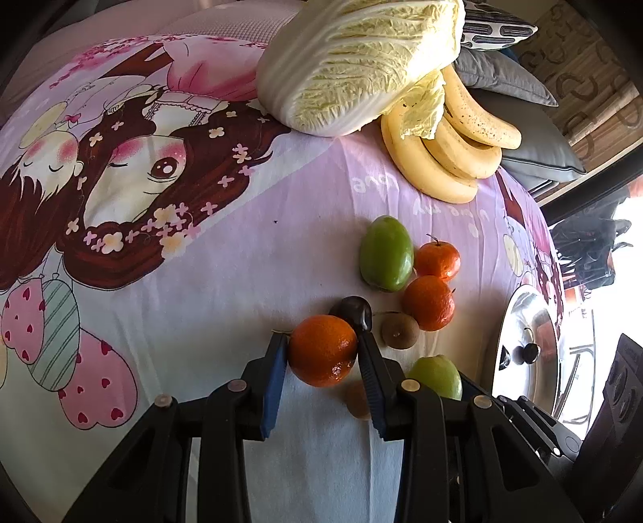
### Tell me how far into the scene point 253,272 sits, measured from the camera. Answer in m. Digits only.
0.141

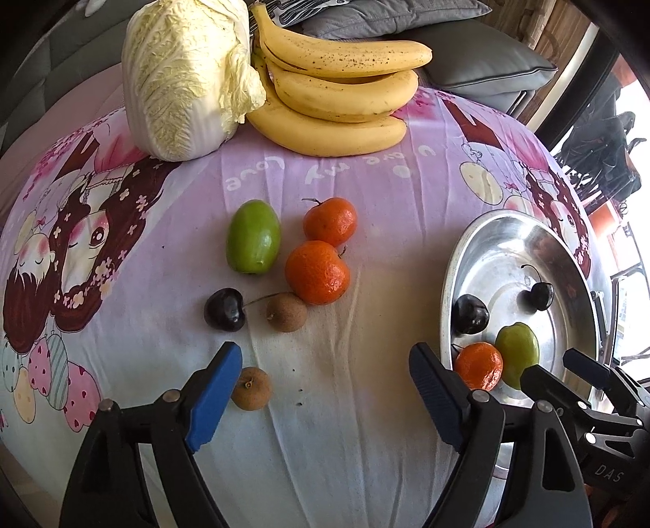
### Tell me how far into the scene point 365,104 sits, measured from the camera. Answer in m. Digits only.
0.173

